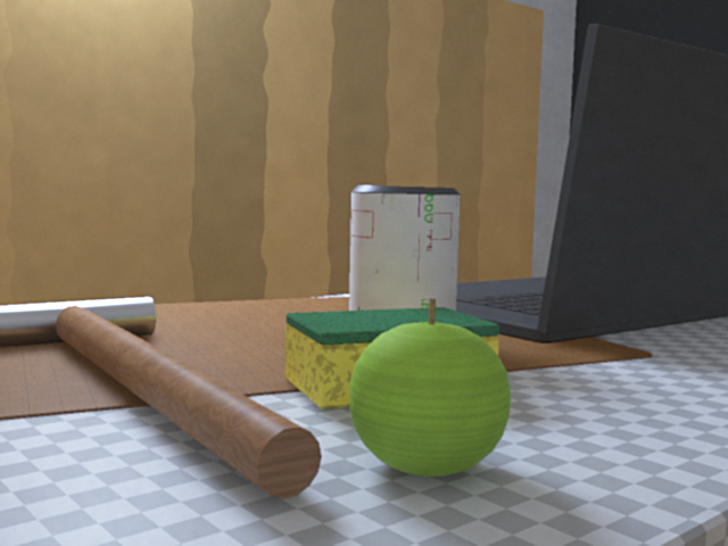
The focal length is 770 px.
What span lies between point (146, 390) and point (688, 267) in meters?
0.472

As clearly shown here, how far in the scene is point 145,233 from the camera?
3.360 feet

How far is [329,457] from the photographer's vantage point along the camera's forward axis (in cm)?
31.1

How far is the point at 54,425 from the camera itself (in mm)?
344

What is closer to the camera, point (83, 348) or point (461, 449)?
point (461, 449)

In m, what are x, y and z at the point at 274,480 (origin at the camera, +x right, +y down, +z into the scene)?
(-0.030, 0.070, 0.259)

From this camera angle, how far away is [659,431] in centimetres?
35.6

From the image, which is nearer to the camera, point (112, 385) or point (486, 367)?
point (486, 367)

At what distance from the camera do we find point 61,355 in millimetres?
478

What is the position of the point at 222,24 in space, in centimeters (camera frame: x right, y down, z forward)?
(-19.7, -34.6, 106.8)

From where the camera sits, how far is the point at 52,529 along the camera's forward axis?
0.241 meters

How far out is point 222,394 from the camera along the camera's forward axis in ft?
0.990

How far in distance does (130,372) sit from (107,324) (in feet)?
0.278

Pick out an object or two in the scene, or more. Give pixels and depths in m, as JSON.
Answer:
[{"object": "can", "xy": [403, 247], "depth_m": 0.492}, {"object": "hammer", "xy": [173, 387], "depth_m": 0.328}, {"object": "laptop", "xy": [630, 200], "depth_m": 0.567}]

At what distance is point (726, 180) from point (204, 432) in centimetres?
52.0

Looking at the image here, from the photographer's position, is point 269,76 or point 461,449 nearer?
point 461,449

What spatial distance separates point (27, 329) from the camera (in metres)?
0.495

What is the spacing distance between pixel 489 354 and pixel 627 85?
324 millimetres
